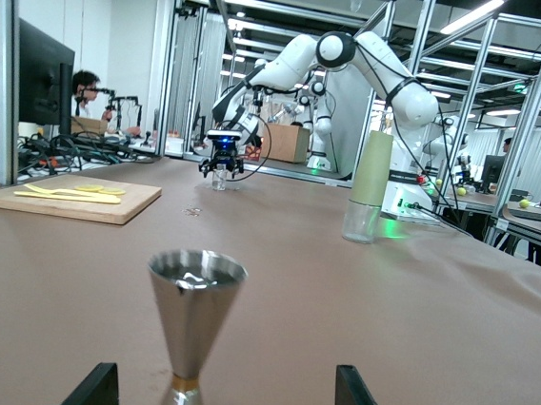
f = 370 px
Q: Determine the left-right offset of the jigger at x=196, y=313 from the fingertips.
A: 1.4 centimeters left
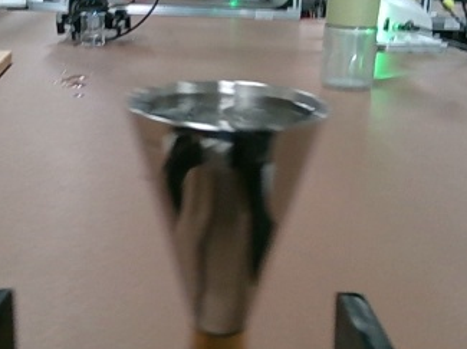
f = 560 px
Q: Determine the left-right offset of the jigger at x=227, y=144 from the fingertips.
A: 1.4 centimeters right
